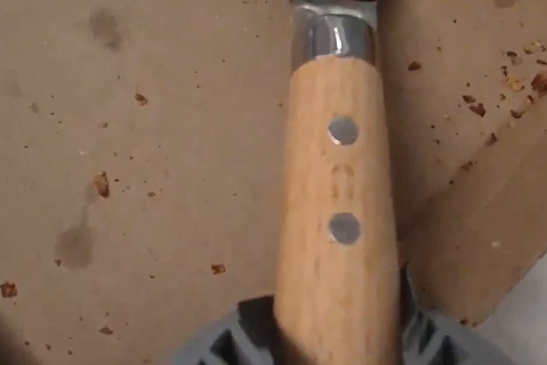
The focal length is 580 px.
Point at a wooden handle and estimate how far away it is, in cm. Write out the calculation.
Position in the image: (338, 281)
Opposite edges: (281, 341), (397, 338)
Apparent size = sqrt((397 - 281)**2 + (341 - 338)**2) = 116 px
Actual size ~ 1.9 cm
Depth = focal length * actual size / apparent size = 580 * 1.9 / 116 = 9.5 cm
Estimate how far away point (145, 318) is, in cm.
14.1
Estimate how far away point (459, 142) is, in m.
0.159
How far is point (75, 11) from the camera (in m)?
0.165
